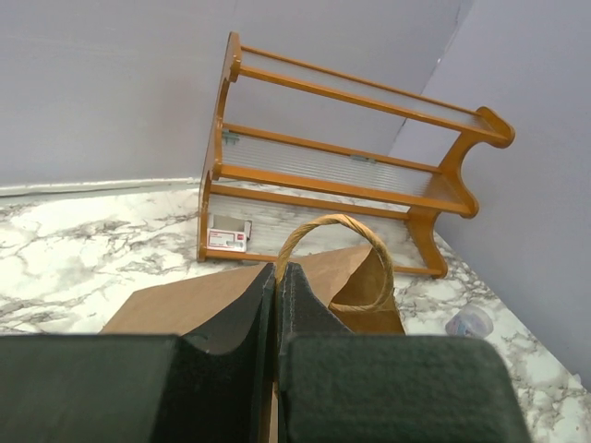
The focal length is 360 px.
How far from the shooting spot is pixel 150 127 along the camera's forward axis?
0.63 metres

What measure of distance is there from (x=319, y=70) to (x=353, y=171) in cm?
18.6

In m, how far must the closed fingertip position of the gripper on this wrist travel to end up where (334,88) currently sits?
0.46

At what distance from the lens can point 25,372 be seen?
0.03 meters

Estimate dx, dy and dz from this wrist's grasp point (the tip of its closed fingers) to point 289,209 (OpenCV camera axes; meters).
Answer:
(-0.012, -0.053, 0.610)

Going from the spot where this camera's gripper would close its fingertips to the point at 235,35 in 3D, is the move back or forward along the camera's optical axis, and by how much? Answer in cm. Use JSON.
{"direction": "forward", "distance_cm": 35.4}

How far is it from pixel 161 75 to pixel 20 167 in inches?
10.42

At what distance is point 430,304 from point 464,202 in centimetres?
20.6

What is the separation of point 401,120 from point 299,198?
1.291 ft

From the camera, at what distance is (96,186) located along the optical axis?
634mm

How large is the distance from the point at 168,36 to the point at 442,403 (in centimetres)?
62.4

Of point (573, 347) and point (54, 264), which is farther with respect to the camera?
point (573, 347)

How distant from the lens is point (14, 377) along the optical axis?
0.101ft

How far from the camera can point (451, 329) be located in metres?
0.65

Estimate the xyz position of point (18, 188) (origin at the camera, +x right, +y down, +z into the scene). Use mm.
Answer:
(-451, -61, 574)

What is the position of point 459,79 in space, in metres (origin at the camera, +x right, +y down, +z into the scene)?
(0.372, -0.340, 0.832)

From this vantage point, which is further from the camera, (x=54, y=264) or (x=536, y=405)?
(x=536, y=405)

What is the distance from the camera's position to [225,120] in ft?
2.26

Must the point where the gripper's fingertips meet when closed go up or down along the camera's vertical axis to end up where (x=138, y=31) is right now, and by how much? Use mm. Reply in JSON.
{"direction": "up", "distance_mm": 297}

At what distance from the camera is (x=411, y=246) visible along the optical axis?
808mm

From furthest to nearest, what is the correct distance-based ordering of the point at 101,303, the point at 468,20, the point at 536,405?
the point at 468,20 → the point at 536,405 → the point at 101,303

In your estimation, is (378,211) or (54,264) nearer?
(54,264)

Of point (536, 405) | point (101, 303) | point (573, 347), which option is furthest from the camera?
point (573, 347)

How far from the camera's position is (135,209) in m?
0.63

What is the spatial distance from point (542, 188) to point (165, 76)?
2.421 ft

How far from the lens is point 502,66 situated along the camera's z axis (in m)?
0.75

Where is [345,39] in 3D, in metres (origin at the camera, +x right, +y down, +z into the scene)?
(0.090, -0.361, 0.693)
